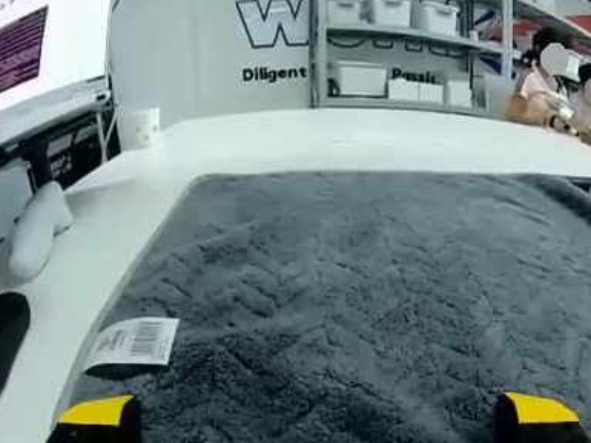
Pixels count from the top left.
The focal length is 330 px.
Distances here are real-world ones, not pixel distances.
- Length of the straight line joining the point at (x=395, y=315) and the point at (x=301, y=51)? Use a full sentence.
- The vector from the point at (x=395, y=315) to the point at (x=301, y=51) has a length of 282.5 cm.
- What's the distance from my viewpoint to the point at (x=301, y=51)? Tell me briefly.
- The point at (x=301, y=51) sits 253.0 cm from the camera.
- Tell me the distance from the viewpoint to the point at (x=574, y=313). Use a full sentence.
- The point at (x=574, y=313) has a depth from the camera of 13.1 cm.
- Could you estimate how far the point at (x=531, y=141) is from the camera? Use a full sentence.
- From the viewpoint of this photo, the point at (x=531, y=141) is 70.6 cm away.
- Distance, the point at (x=117, y=152) to the point at (x=531, y=141)? Use a full sentence.
- Measured point to point, the point at (x=117, y=152) and the point at (x=531, y=141) are 283.9 cm apart.
- What's the camera depth reading for the point at (x=395, y=315)? Use a full sentence.
- The point at (x=395, y=315) appears at a camera distance of 15.1 cm.
- Estimate the camera's range to the point at (x=117, y=152). Use a full sentence.
- Along the camera's viewing axis, the point at (x=117, y=152) is 247.4 cm out.
